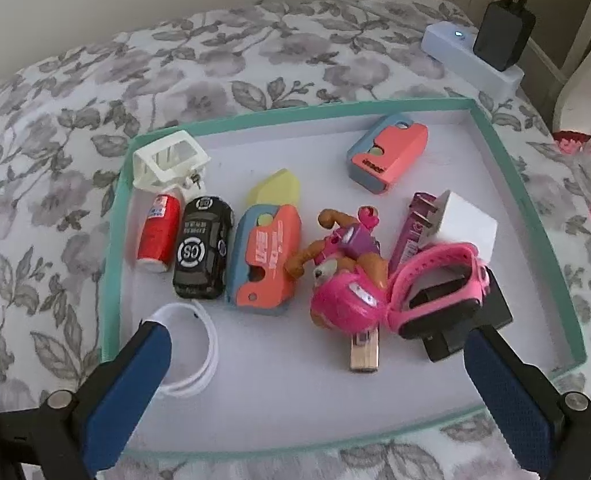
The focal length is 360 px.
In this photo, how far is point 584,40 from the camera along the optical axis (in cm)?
25.7

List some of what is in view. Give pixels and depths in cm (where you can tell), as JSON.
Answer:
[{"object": "red can", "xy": [157, 233], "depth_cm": 22.7}, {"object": "black toy car", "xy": [202, 256], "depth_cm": 20.8}, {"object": "coral-and-blue toy", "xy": [266, 262], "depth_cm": 21.2}, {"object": "shallow teal-rimmed tray", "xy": [505, 163], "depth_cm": 23.6}, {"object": "pink watch", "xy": [435, 282]}]

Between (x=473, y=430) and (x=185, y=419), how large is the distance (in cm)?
17.8

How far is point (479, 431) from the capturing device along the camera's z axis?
0.176 metres

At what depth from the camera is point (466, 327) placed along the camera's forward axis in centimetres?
17.7

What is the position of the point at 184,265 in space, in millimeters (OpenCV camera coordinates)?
(-67, 16, 206)

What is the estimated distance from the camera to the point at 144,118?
0.311 meters

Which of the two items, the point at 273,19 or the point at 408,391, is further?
the point at 273,19

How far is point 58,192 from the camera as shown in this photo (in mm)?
280

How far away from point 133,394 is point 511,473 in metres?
0.224

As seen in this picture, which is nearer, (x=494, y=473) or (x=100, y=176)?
(x=494, y=473)

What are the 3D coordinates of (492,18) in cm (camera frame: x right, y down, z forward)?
(18.3, -20.7, 24.6)

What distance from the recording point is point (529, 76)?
36.8 cm

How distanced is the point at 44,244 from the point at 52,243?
0.011 metres

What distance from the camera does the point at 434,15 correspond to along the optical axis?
0.381 metres

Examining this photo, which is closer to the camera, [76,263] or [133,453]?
[133,453]

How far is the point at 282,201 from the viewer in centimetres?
23.6

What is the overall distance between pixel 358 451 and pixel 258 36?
411 mm
